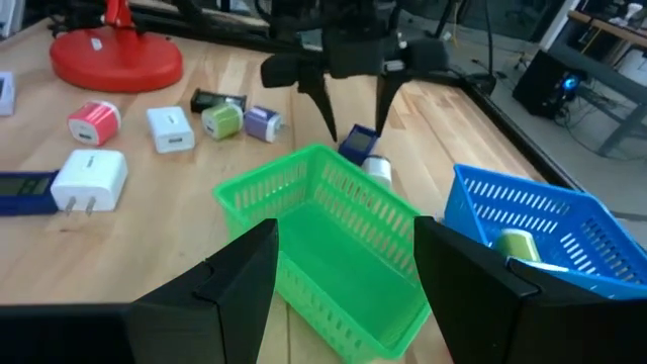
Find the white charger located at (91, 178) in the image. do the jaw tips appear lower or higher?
lower
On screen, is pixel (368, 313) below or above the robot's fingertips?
below
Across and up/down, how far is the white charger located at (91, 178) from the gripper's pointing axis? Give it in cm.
18.4 to the left / 3.1 down
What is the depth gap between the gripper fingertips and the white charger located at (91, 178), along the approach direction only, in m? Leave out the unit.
0.134
